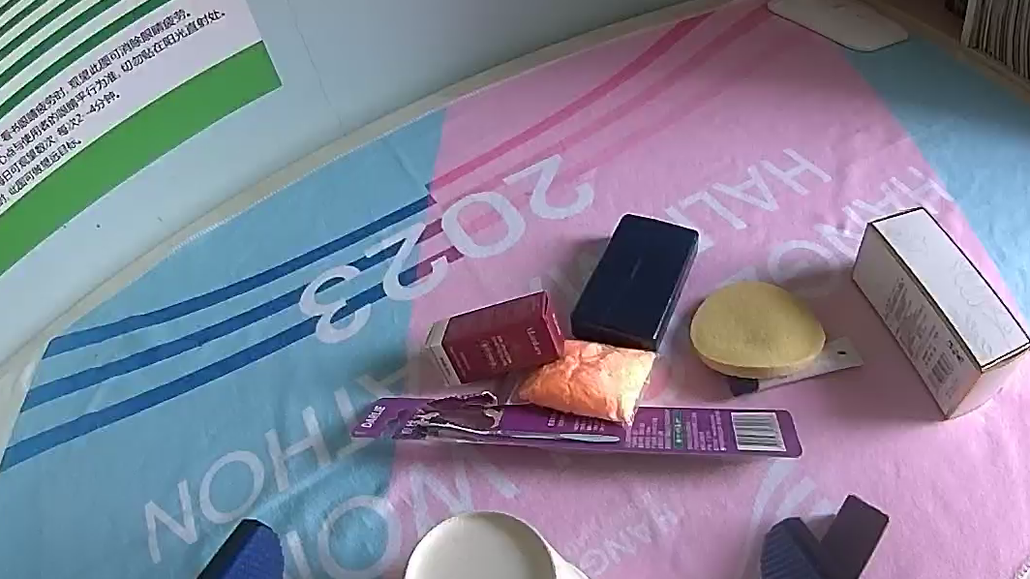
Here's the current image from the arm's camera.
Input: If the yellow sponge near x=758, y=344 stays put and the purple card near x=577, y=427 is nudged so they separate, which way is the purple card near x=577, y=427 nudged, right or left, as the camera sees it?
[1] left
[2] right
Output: [1]
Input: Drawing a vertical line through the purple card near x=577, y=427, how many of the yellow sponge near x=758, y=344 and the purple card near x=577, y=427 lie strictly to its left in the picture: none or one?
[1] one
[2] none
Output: [2]
